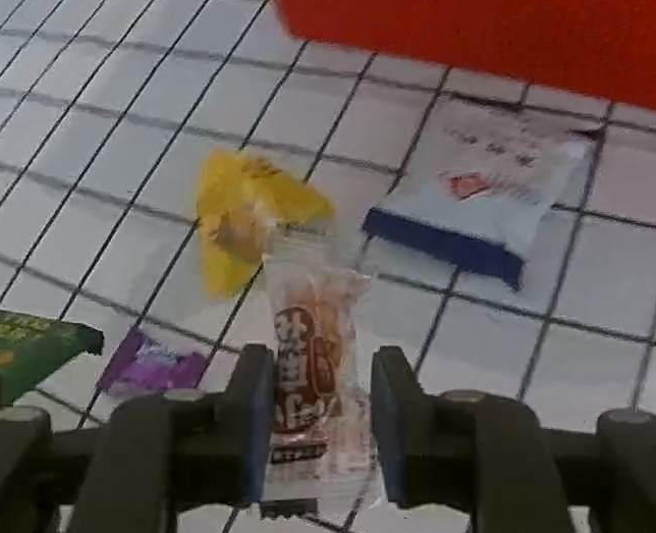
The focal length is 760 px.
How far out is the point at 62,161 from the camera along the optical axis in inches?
14.52

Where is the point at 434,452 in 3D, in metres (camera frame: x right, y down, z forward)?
(0.014, 0.024, 0.096)

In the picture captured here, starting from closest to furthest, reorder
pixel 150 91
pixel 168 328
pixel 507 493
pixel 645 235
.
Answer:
pixel 507 493 → pixel 645 235 → pixel 168 328 → pixel 150 91

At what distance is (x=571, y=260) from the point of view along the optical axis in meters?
0.274

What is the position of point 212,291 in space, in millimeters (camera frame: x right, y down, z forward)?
(-46, 10, 301)

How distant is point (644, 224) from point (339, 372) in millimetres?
181

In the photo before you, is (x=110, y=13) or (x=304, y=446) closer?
(x=304, y=446)

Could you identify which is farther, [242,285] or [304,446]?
[242,285]

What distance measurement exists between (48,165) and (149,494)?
0.331 m

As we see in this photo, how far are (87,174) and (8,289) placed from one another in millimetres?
70

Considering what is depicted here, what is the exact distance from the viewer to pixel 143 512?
0.070m

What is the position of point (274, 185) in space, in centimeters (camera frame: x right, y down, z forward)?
(-2.1, -3.1, 29.1)

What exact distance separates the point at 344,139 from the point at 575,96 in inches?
4.07

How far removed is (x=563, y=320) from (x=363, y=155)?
11.5cm

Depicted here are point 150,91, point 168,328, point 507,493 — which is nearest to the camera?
point 507,493

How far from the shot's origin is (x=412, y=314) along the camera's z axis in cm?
27.9

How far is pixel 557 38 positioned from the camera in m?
0.284

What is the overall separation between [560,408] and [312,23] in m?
0.216

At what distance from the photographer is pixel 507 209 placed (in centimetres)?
27.1

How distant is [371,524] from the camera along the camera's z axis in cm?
24.2

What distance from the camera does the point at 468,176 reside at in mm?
281

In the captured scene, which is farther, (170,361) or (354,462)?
(170,361)

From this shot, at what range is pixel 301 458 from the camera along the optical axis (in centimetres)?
13.5
